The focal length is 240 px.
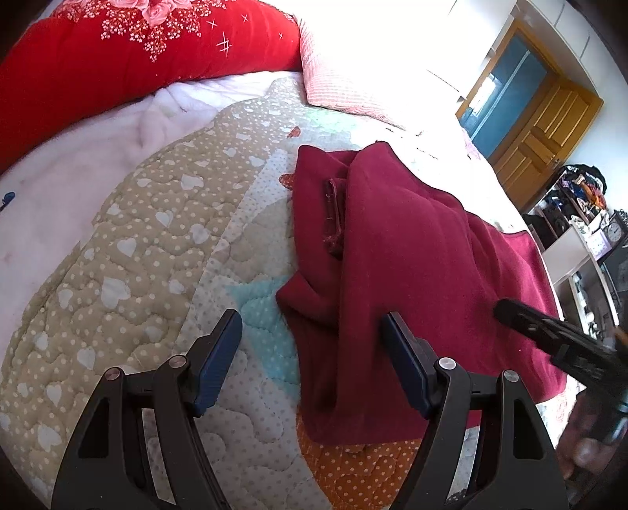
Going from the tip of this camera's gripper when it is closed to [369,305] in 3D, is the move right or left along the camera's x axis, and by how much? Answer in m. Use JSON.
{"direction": "right", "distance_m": 0.030}

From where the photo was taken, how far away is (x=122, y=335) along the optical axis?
0.09m

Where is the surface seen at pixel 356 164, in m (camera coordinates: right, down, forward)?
(0.036, -0.072, 0.177)

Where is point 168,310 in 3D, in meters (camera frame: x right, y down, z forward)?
(-0.072, 0.027, 0.106)

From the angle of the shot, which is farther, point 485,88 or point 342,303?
point 485,88

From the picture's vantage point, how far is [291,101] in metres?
0.32

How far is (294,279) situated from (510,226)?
0.46m

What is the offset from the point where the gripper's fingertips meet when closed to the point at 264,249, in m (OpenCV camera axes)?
(-0.029, -0.040, 0.021)

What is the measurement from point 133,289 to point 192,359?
0.06 metres

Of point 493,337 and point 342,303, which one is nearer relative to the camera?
point 342,303

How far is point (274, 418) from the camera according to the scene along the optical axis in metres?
0.10

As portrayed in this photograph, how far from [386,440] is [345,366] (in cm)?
4.6

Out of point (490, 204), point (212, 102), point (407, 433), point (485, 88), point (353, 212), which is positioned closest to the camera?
point (407, 433)

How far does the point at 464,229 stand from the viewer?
19.2 cm

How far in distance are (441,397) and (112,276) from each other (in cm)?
15.8

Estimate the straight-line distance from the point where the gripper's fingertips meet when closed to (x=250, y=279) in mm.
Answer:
41

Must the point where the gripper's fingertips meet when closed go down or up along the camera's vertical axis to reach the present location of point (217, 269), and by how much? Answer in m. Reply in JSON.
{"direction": "up", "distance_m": 0.028}

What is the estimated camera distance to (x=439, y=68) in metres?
1.26

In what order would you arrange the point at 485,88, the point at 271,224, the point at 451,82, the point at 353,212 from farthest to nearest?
the point at 485,88 > the point at 451,82 > the point at 271,224 > the point at 353,212

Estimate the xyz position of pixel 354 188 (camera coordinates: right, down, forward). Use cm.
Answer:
(2.9, -4.6, 15.6)

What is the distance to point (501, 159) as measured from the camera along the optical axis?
2158 mm

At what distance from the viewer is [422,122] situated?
40.2cm

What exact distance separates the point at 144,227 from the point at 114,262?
29mm

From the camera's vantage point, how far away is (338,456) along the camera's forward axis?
87 millimetres

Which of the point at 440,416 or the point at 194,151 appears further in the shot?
the point at 194,151

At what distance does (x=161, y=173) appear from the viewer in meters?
0.15

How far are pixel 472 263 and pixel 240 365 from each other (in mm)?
187
